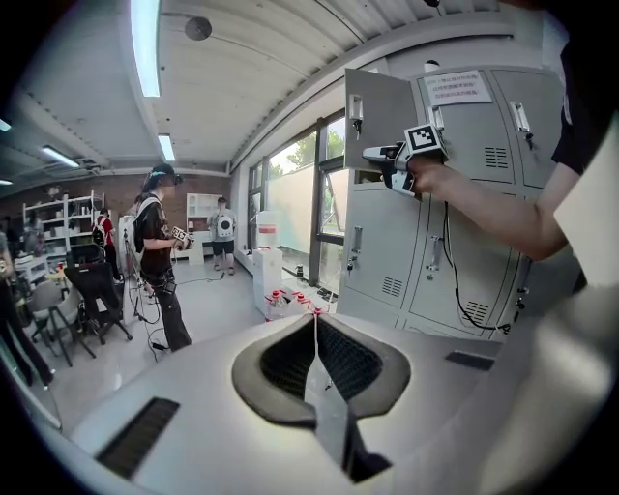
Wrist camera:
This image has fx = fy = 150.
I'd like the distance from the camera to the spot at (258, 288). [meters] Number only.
1.75
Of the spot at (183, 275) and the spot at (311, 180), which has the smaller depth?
spot at (311, 180)
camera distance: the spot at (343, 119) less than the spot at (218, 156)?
yes
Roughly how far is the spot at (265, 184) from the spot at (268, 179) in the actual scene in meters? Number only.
0.12
